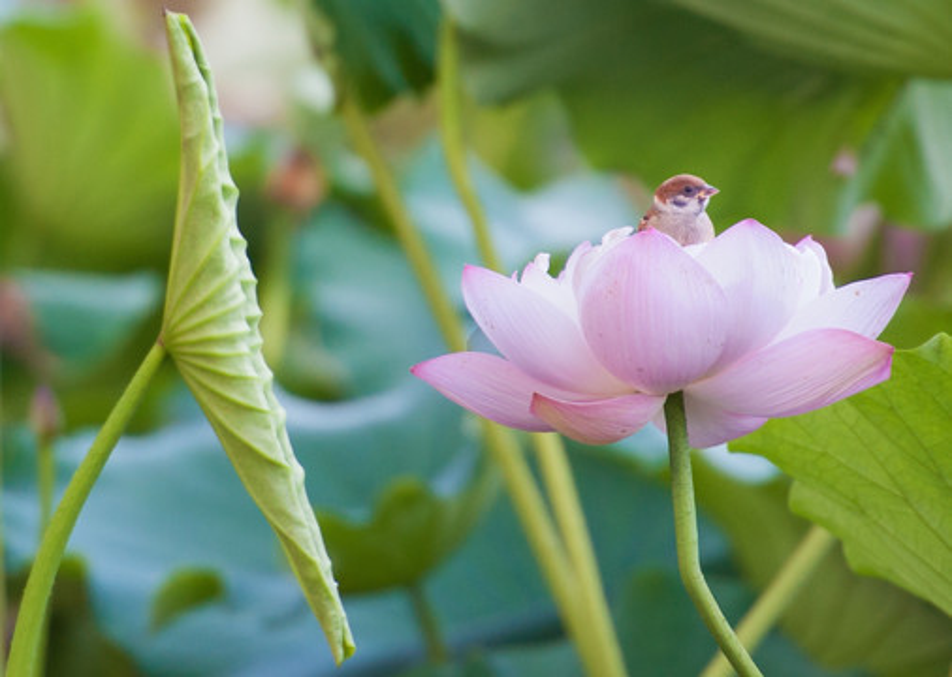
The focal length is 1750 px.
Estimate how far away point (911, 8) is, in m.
1.289
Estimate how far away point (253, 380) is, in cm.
85.6
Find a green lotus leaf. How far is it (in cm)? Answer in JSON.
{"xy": [236, 335], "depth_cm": 85.8}
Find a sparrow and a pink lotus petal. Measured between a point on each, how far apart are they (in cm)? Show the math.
Sparrow: at (682, 209), depth ~ 86.0 cm
Pink lotus petal: at (798, 375), depth ~ 79.5 cm
Gap across the image ~ 9.2 cm
Depth gap = 86.0 - 79.5 = 6.5 cm
Straight-line distance = sqrt(gap across the image**2 + depth gap**2) = sqrt(9.2**2 + 6.5**2) = 11.3 cm
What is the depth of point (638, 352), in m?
0.790
